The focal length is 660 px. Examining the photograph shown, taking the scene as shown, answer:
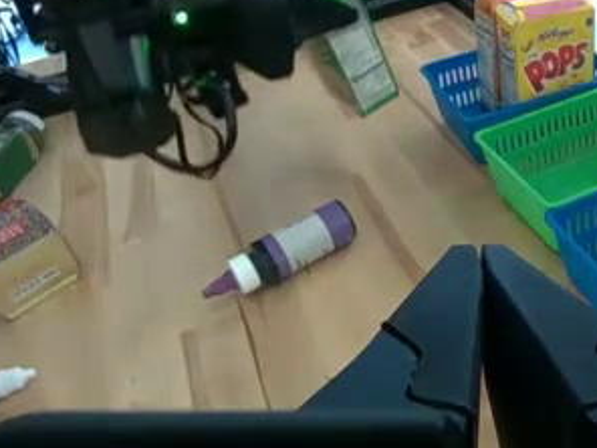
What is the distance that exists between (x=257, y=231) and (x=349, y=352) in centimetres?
15.7

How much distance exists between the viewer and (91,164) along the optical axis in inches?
27.88

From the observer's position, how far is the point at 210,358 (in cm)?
47.2

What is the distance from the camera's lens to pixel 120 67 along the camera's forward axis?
42.2 centimetres

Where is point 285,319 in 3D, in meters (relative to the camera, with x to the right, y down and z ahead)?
(-0.007, 0.067, 0.480)

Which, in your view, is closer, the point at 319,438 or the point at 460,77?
the point at 319,438

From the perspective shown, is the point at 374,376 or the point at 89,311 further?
the point at 89,311

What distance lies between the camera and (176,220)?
0.601 m

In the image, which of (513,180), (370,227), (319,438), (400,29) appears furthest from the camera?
(400,29)

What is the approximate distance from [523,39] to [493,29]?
42 millimetres

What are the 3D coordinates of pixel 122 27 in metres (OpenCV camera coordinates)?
(-0.110, -0.125, 0.436)

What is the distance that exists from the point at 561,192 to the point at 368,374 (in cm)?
48.7

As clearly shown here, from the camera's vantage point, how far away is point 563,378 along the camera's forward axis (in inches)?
2.41

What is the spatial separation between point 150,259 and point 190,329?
9.6cm

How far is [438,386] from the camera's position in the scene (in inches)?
2.47

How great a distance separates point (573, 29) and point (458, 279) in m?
0.477

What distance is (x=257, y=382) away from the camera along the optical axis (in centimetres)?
44.5

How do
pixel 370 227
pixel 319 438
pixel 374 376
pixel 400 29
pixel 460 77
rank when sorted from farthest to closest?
1. pixel 400 29
2. pixel 460 77
3. pixel 370 227
4. pixel 374 376
5. pixel 319 438

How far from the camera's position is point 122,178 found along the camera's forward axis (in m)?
0.675

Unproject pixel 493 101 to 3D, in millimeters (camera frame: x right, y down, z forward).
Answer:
(178, -112, 580)

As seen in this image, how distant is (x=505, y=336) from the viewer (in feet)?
0.270

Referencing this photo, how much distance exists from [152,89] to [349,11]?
0.549ft
